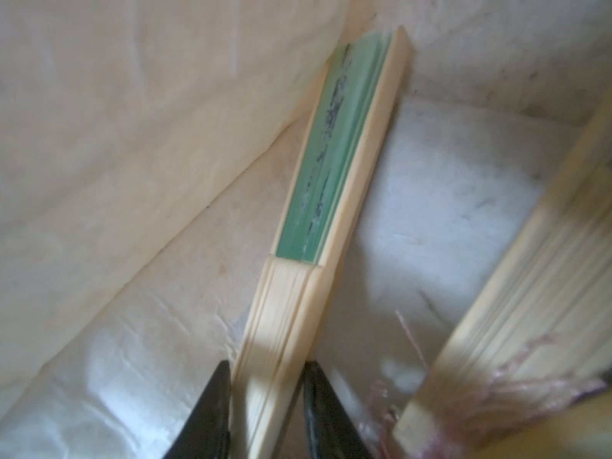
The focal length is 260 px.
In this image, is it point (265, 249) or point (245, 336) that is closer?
point (245, 336)

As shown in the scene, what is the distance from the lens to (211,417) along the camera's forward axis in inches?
2.59

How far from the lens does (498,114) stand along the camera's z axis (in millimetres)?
103

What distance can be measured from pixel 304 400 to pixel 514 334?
67mm

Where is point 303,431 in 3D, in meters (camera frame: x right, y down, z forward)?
(-0.002, 0.070, 0.096)

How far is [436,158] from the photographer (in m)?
0.11

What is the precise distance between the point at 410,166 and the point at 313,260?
0.06 m

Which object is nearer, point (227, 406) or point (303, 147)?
point (227, 406)

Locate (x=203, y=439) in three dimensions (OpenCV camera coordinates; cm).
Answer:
(-2.5, 4.7, 6.0)

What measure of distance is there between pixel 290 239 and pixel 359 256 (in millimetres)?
34

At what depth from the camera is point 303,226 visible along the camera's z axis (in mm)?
101

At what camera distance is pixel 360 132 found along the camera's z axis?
0.317 feet

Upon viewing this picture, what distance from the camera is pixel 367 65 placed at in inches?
3.95

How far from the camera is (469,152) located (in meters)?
0.10

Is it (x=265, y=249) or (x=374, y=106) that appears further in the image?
(x=265, y=249)

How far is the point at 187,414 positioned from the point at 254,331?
0.218 feet

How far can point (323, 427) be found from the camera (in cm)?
6.8

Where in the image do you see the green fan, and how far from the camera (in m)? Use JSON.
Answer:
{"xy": [322, 166], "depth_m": 0.103}
